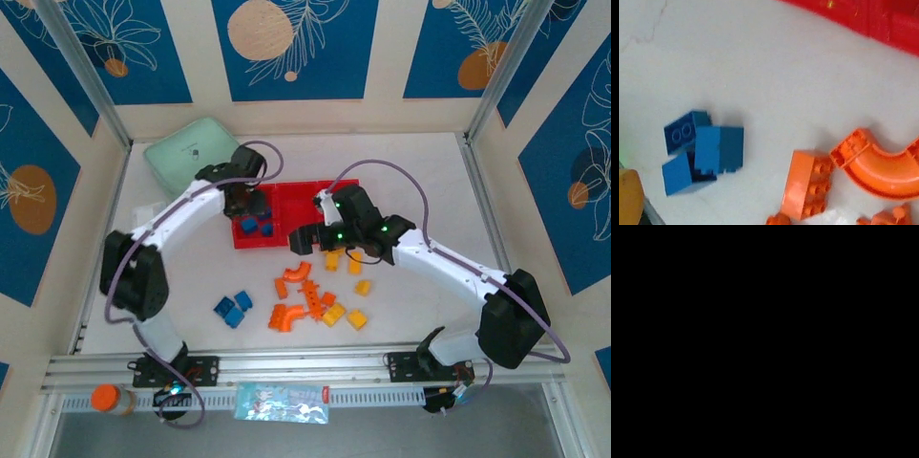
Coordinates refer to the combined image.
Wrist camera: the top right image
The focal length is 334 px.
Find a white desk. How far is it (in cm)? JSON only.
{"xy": [703, 35], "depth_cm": 38.5}
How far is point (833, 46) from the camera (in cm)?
29.0
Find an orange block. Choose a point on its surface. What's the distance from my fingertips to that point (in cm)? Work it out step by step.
Where the fingertips would meet: at (807, 187), depth ≈ 9.4 cm
Orange block: at (808, 183), depth ≈ 24.3 cm
Forward = object depth − fingertip depth = 24.3 − 9.4 = 14.9 cm
Right of the fingertips ≈ 0.3 cm
Down from the fingertips ≈ 5.0 cm
Straight-line distance = √(forward² + right² + down²) = √(14.9² + 0.3² + 5.0²) = 15.7 cm
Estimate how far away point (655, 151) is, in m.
0.39
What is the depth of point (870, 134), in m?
0.25
